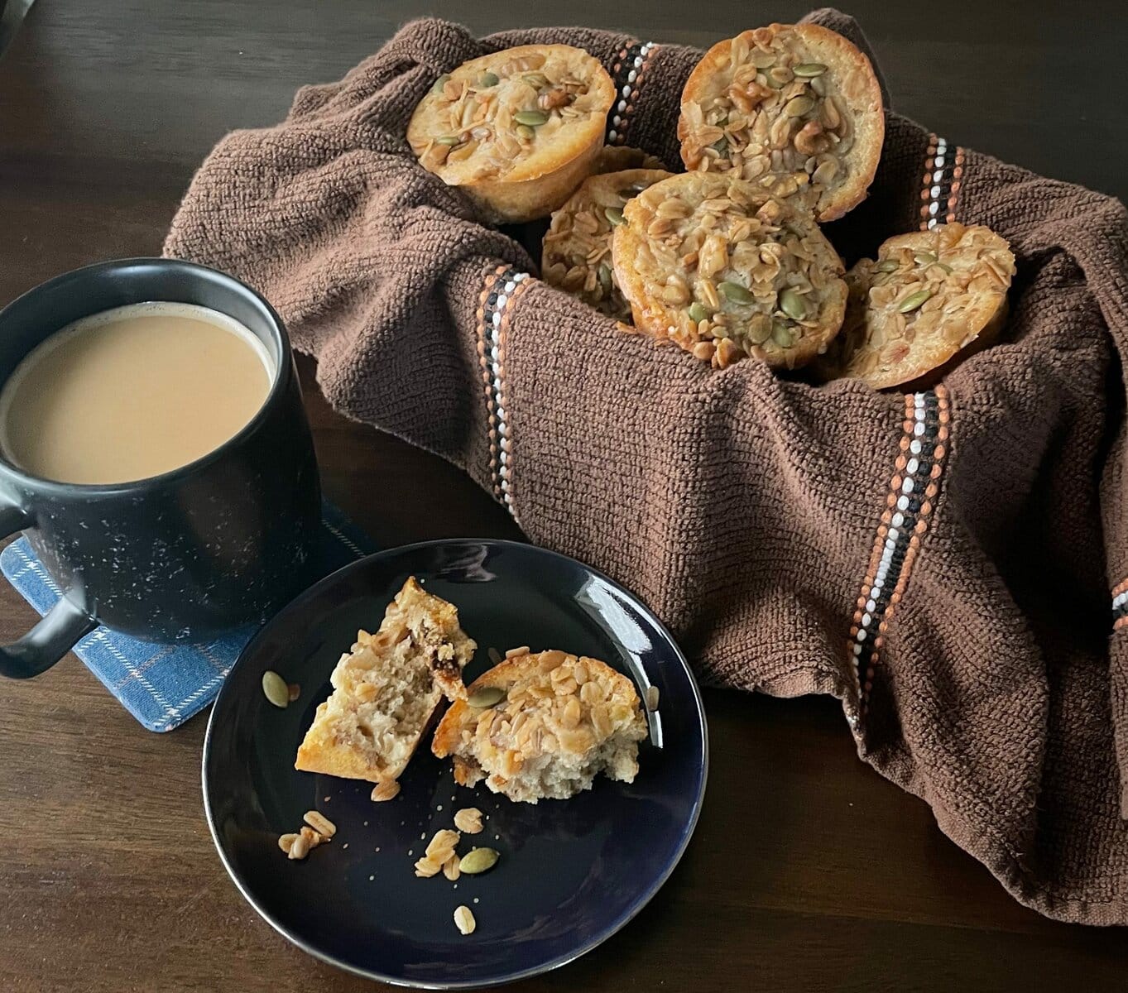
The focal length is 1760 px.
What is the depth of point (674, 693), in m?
0.51
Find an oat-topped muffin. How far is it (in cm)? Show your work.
Pixel: (727, 272)
Edges: (621, 225), (841, 322)
Size in pixels = sqrt((841 - 621)**2 + (322 - 225)**2) = 240 px
Real size ~ 7.2 cm
Distance = focal length * real size / size in pixels = 1760 * 7.2 / 240 = 52.8 cm
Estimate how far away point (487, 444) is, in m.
0.56
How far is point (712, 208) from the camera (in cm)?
53.7
